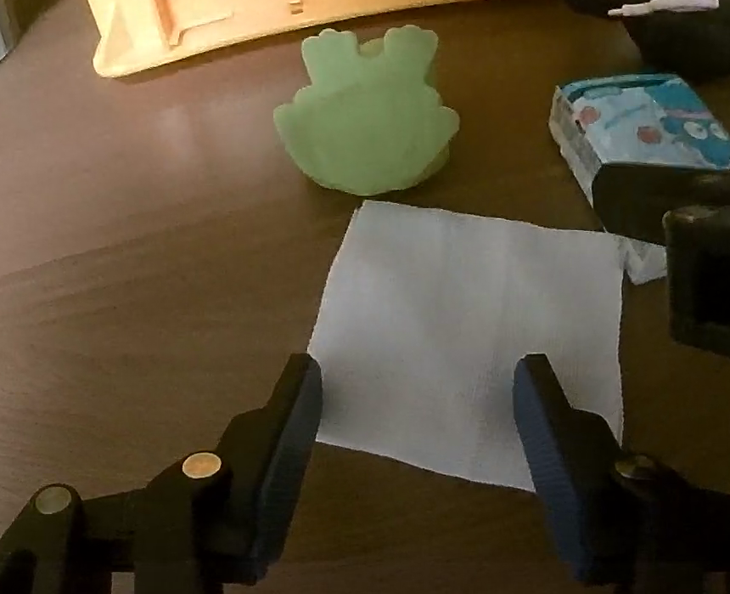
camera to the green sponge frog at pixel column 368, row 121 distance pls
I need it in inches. Roughly 5.7 in.
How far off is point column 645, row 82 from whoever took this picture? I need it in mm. Roughly 148 mm.
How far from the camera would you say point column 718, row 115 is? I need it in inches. Roughly 6.9 in.
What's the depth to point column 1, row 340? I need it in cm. Roughly 15.0 cm.
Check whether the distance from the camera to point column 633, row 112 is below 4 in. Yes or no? No.
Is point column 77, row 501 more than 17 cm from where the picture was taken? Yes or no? No.
